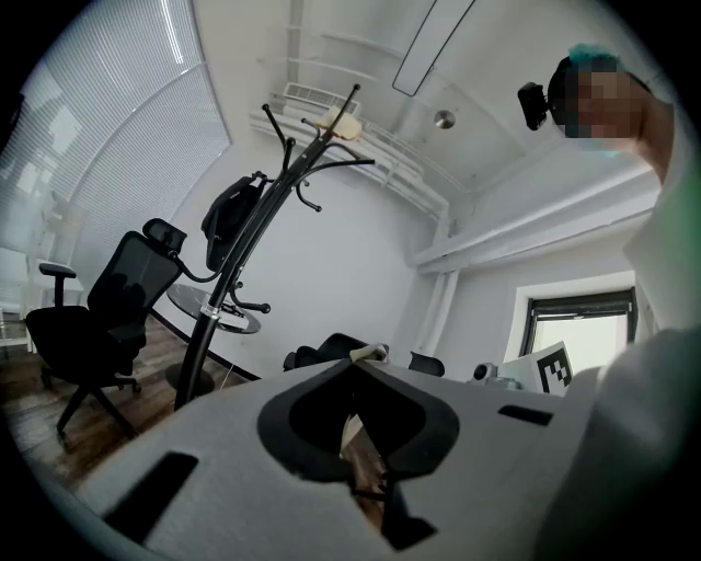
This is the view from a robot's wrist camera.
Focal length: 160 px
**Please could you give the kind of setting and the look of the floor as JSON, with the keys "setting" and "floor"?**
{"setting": "indoor room, like an office", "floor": "brown wood-look planks"}

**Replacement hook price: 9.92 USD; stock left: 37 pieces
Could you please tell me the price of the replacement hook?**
The replacement hook costs 9.92 USD.

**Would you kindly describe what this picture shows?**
A fisheye view from a gripper shows a white-walled room with a coat stand, office chairs, a small round table, a window and a person with a blurred face at the upper right.

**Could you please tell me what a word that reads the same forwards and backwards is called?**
Such a word is called a palindrome.

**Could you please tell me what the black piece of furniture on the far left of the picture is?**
It is a black office chair with armrests and a headrest.

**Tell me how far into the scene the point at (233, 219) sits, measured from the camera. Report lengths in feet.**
The camera depth at the point at (233, 219) is 1.4ft.

